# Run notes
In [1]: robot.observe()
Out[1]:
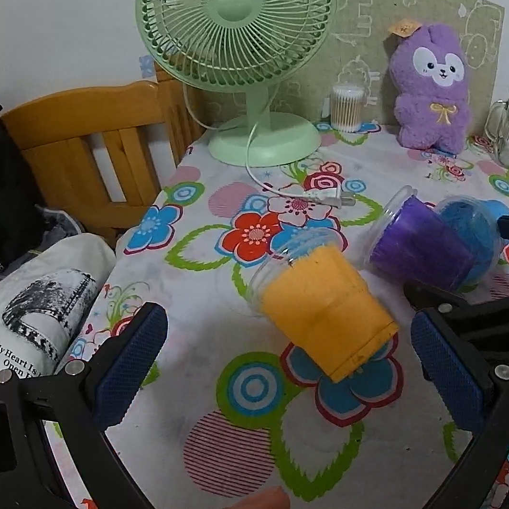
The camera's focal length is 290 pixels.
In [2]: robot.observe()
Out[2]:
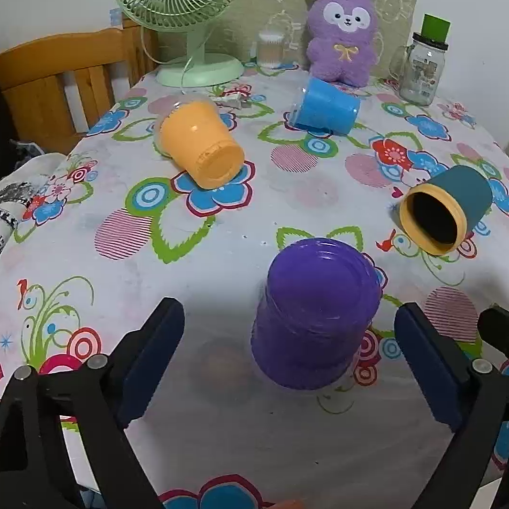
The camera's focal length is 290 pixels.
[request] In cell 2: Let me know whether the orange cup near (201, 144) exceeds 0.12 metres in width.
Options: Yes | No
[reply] No
